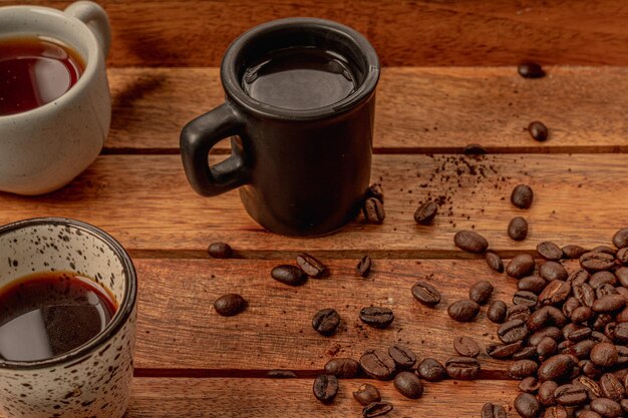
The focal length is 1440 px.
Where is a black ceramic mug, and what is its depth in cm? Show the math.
Pixel: (291, 126)
Edges: (267, 229), (315, 20)
Size in the image = sqrt((315 - 267)**2 + (229 - 20)**2) = 214 px
Physical size ~ 7.6 cm
Distance from the camera = focal length * physical size / size in the image = 1440 * 7.6 / 214 = 51.1 cm
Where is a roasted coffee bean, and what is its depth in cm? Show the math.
Pixel: (556, 367)
Edges: (537, 375), (574, 361)
Size in the image = sqrt((574 - 537)**2 + (375 - 361)**2) = 40 px
Physical size ~ 1.3 cm
Distance from the camera = focal length * physical size / size in the image = 1440 * 1.3 / 40 = 46.8 cm
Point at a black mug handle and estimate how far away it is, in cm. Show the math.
Pixel: (202, 147)
Edges: (211, 195), (215, 108)
Size in the image = sqrt((215 - 211)**2 + (195 - 108)**2) = 87 px
Physical size ~ 3.0 cm
Distance from the camera = focal length * physical size / size in the image = 1440 * 3.0 / 87 = 49.7 cm
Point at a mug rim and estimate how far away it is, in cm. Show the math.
Pixel: (301, 113)
Edges: (221, 73), (379, 67)
Size in the image = sqrt((379 - 221)**2 + (73 - 67)**2) = 158 px
Physical size ~ 5.5 cm
Distance from the camera = focal length * physical size / size in the image = 1440 * 5.5 / 158 = 50.1 cm
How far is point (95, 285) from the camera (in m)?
0.471
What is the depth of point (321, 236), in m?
0.537
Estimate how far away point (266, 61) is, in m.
0.525
